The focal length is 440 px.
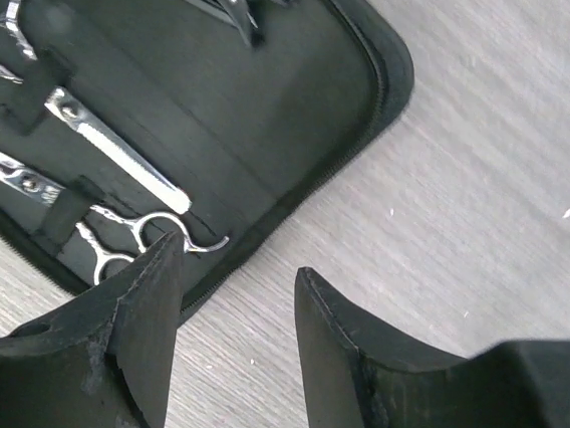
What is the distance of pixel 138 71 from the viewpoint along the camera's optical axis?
20.7 centimetres

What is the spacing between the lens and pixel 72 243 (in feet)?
0.698

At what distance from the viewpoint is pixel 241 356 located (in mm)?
233

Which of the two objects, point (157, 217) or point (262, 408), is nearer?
point (157, 217)

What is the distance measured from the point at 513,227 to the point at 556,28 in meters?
0.098

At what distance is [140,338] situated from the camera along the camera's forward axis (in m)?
0.089

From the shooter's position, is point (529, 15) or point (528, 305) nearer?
point (529, 15)

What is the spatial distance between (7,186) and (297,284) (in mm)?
165

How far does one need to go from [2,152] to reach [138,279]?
0.152m

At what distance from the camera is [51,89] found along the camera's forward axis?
0.669ft

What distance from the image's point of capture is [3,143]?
0.204 m

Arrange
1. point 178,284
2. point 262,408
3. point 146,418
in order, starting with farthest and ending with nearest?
point 262,408, point 178,284, point 146,418

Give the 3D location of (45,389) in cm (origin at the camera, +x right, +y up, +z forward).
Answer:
(-2.8, -2.0, 4.7)

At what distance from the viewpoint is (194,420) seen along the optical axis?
0.236 meters

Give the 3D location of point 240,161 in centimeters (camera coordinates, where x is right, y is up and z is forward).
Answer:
(-2.3, 2.6, 21.8)

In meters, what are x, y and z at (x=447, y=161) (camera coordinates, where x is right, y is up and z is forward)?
(0.081, 0.026, 0.228)

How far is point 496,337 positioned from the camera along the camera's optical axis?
0.803 ft

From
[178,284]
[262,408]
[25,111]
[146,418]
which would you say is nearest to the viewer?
[146,418]

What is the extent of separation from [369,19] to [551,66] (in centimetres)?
9.3

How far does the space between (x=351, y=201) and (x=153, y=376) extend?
0.149 meters

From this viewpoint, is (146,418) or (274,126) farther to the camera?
(274,126)

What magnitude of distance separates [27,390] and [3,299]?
0.697 ft

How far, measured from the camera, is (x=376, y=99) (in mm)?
220
